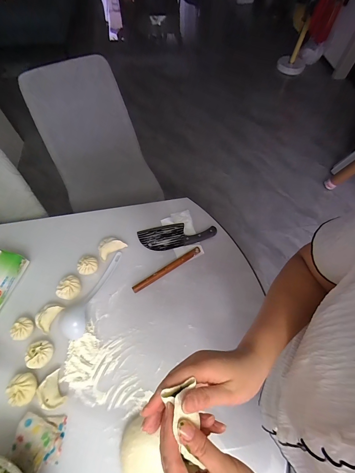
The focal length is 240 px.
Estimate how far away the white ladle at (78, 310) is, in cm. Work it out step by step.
Opposite edges: (116, 252), (73, 340)
Real size across the view ≈ 27.0 cm
Size in the image = sqrt((116 - 73)^2 + (340 - 252)^2) = 98 px
Depth = focal length * real size / size in the image = 240 * 27.0 / 98 = 66.1 cm
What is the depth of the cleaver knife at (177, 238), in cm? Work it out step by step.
Opposite edges: (141, 243), (216, 227)
Real size across the view ≈ 24.6 cm
Size in the image = sqrt((216 - 141)^2 + (243 - 227)^2) = 77 px
Depth = focal length * real size / size in the image = 240 * 24.6 / 77 = 76.7 cm
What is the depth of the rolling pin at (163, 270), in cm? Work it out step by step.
Opposite edges: (132, 290), (200, 248)
Real size across the view ≈ 23.5 cm
Size in the image = sqrt((200 - 132)^2 + (290 - 248)^2) = 80 px
Depth = focal length * real size / size in the image = 240 * 23.5 / 80 = 70.5 cm
